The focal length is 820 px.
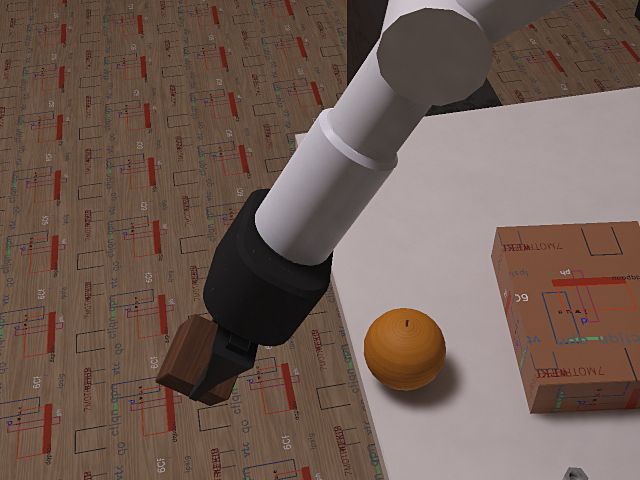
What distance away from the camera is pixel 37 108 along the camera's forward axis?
2.491 meters

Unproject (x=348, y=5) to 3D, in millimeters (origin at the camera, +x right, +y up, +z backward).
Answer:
(77, 637, -2233)

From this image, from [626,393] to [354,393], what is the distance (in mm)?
1020

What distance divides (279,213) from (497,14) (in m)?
0.157

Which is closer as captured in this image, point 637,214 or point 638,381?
point 638,381

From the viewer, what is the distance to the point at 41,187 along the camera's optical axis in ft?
7.367

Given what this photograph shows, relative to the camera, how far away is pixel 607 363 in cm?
79.1

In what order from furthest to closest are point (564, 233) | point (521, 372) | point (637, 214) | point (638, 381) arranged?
point (637, 214) > point (564, 233) > point (521, 372) > point (638, 381)

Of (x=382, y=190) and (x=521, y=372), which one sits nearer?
(x=521, y=372)

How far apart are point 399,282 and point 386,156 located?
0.525 m

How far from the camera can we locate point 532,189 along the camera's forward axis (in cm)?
103.6

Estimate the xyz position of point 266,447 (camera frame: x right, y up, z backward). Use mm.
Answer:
(-110, -425, -1686)

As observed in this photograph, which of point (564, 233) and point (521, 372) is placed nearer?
point (521, 372)

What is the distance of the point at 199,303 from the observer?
1.952m

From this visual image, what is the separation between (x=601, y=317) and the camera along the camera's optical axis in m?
0.830

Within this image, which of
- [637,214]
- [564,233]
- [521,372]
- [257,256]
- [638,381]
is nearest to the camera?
[257,256]

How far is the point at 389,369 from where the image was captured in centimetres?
79.1

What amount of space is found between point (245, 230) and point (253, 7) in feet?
8.355

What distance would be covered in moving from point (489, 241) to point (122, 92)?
71.61 inches

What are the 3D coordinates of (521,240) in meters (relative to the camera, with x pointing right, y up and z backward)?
(0.222, -0.001, -0.906)

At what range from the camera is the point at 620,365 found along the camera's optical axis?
790 mm

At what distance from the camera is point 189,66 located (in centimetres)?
262.7

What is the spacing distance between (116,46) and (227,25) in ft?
1.235
